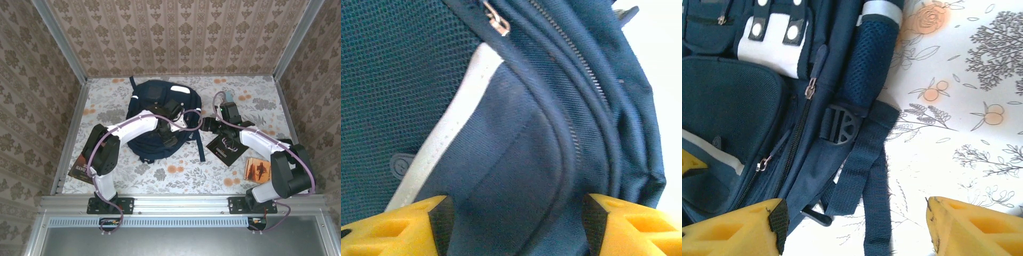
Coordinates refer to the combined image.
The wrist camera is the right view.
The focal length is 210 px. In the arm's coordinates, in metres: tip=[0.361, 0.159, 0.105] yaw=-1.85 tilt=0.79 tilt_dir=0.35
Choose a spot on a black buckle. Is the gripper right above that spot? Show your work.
Black buckle: pixel (841, 124)
Where the gripper would land: (912, 187)
Error right in the picture ~ -0.038 m
Error up in the picture ~ 0.050 m
Picture right, in the arm's axes = (cos(yaw), sin(yaw)) = (cos(-1.85), sin(-1.85)) = (-0.276, -0.961)
Picture up, in the arm's axes = (-sin(yaw), cos(yaw)) = (0.961, -0.276)
Move = error right * picture right + error up * picture up = -0.038 * (-0.276, -0.961) + 0.050 * (0.961, -0.276) = (0.059, 0.023) m
Target = tip + move = (0.361, 0.159) + (0.059, 0.023) = (0.420, 0.182) m
Length of the move = sqrt(0.059**2 + 0.023**2) = 0.063 m
Lined up (within 0.02 m)? 0.063 >= 0.02, so no
